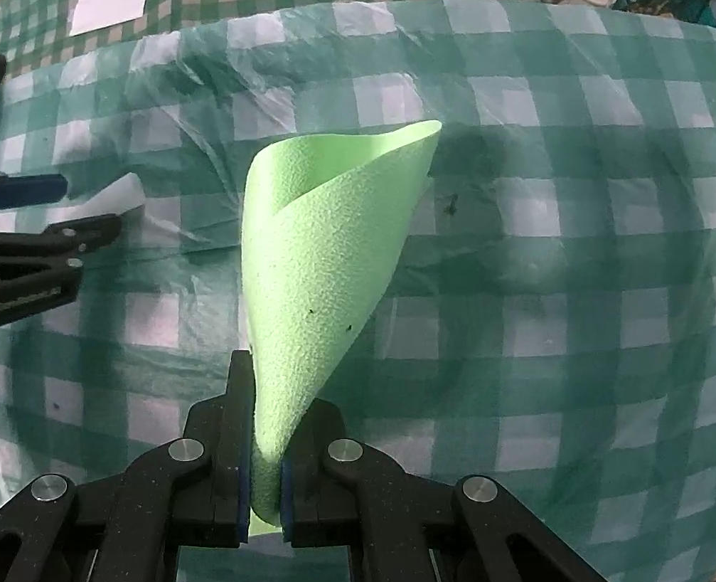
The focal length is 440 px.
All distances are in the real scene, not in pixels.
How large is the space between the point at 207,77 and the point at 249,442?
22.1cm

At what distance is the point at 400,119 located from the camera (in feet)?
0.714

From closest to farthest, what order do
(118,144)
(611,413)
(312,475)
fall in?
(312,475)
(611,413)
(118,144)

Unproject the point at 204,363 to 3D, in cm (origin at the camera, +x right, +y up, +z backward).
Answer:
(-8.1, -4.0, -22.4)

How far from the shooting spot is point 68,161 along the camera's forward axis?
232 millimetres

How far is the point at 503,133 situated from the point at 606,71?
8.7cm

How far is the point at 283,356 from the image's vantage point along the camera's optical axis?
9.0cm

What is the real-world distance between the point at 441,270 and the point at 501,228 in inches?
1.49

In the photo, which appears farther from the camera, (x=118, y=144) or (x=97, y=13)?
(x=97, y=13)

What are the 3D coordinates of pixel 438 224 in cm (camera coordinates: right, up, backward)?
(4.1, 3.2, -21.6)

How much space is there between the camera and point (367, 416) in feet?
0.714

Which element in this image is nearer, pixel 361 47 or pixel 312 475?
pixel 312 475

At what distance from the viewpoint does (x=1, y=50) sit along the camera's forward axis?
24.39 inches

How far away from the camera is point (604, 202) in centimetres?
20.8

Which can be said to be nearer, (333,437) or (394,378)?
(333,437)

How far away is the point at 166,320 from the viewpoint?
8.89 inches

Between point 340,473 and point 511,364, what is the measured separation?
0.523ft

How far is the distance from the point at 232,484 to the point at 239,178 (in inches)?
7.31

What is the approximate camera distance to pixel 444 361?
0.215 meters

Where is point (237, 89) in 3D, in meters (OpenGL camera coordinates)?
(-0.065, 0.115, -0.224)

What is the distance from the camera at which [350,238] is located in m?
0.098

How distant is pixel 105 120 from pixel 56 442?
22.0 centimetres

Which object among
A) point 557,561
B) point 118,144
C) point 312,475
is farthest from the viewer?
point 118,144
